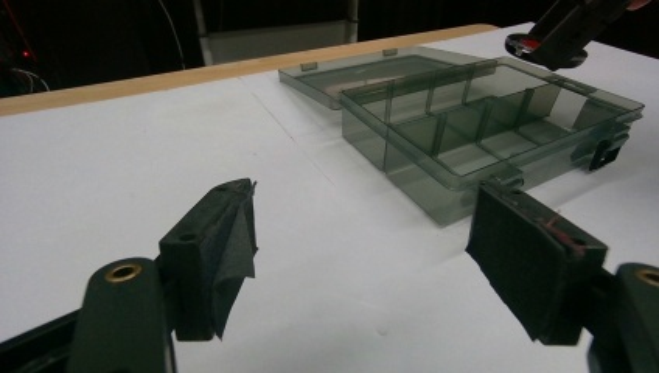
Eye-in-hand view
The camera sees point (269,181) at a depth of 25cm.
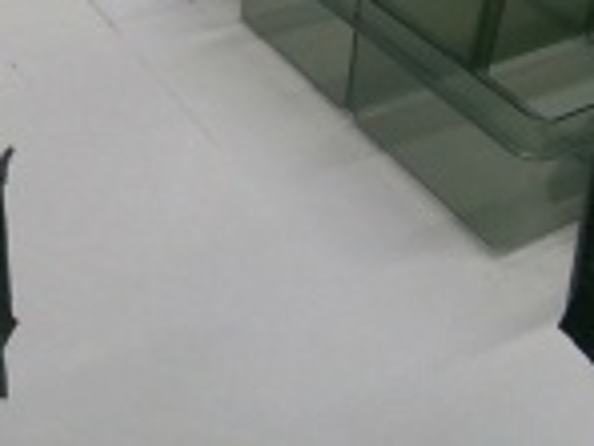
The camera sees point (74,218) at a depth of 21cm.
